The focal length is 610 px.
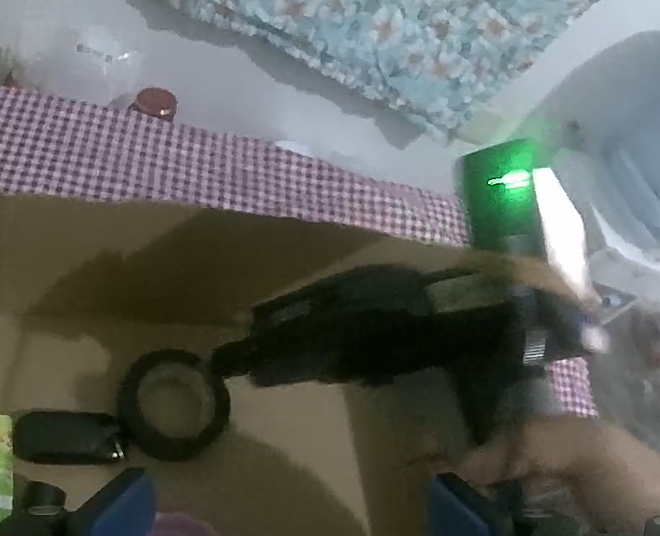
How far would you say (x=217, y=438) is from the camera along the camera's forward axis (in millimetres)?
333

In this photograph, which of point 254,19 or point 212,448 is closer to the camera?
point 212,448

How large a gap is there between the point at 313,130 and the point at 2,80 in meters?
0.536

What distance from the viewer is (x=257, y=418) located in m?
0.363

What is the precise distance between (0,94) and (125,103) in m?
0.516

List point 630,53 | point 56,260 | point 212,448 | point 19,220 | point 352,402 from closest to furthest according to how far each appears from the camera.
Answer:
point 19,220 < point 56,260 < point 212,448 < point 352,402 < point 630,53

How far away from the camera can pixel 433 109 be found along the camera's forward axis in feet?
3.278

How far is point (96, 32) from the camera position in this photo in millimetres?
838

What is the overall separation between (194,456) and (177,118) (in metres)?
0.786

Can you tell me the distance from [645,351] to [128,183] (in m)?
1.451

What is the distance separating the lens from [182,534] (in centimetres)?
28.7

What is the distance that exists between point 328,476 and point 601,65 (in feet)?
2.957

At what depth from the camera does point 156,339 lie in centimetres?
35.8

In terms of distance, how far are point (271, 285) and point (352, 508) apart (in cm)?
14.6

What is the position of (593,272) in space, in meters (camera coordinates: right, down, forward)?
(0.476, -0.001, 1.034)

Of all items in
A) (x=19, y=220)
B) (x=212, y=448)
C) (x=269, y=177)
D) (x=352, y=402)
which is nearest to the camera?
(x=19, y=220)

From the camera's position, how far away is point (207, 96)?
97.2cm

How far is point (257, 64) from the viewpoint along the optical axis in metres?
0.927

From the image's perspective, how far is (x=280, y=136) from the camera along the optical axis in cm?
105.8

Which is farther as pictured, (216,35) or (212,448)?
(216,35)

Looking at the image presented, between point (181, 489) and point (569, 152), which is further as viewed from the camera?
point (569, 152)

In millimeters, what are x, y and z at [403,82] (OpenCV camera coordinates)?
(120, -301, 956)

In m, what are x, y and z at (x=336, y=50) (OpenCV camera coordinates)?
(0.013, -0.333, 0.896)
